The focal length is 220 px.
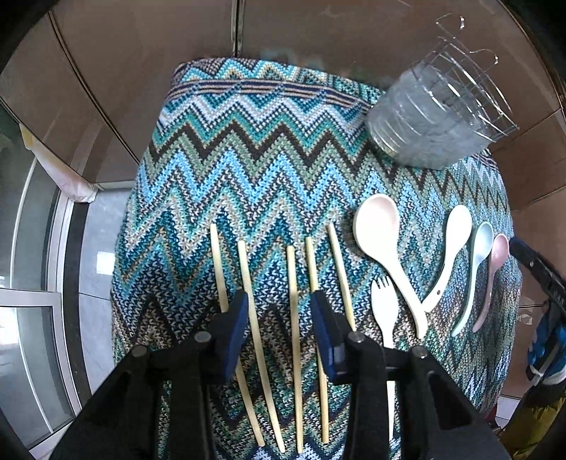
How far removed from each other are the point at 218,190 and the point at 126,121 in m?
0.33

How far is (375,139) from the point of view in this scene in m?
0.19

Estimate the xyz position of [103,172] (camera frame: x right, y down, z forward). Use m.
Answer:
(-0.513, -0.191, 0.455)

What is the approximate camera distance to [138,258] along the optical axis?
0.13 meters

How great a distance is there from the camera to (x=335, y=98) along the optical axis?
205 millimetres

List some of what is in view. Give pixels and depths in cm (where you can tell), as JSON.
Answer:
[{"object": "white spoon", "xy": [449, 248], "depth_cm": 18.7}, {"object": "clear plastic holder", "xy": [432, 127]}, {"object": "large cream spoon", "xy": [382, 234], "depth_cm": 16.7}, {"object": "white fork", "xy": [386, 311], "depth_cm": 16.4}, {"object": "zigzag-knit cloth", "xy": [269, 156], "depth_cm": 17.7}]

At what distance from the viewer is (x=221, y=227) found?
15.7 cm

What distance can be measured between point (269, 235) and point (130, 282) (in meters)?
0.11

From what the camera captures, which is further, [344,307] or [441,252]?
[441,252]

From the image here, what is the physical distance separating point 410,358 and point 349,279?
10.6 cm

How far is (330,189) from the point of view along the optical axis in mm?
180

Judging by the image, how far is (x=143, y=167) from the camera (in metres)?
0.16

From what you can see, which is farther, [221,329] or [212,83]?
[212,83]

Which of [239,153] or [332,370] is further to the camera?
[239,153]

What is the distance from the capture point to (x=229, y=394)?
133 millimetres

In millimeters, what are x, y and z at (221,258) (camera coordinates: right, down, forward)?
(-42, 15, 152)

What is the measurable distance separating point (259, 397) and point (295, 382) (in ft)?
0.10

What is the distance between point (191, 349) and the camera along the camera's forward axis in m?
0.07
